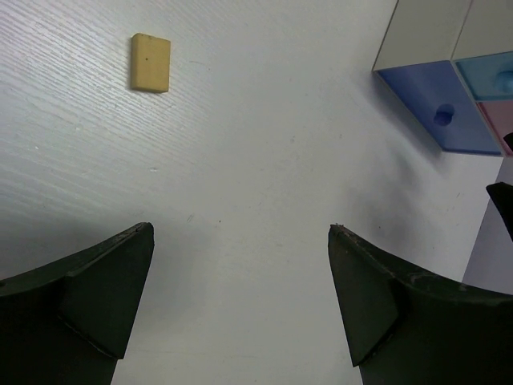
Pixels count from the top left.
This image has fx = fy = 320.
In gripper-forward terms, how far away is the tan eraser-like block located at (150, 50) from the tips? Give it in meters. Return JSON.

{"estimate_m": 0.114}

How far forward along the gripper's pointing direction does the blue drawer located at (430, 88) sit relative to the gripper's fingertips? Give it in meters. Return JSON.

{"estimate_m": 0.225}

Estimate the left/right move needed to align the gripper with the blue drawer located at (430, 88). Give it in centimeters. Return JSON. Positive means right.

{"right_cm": 19.9}

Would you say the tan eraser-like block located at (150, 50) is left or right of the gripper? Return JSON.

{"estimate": "left"}

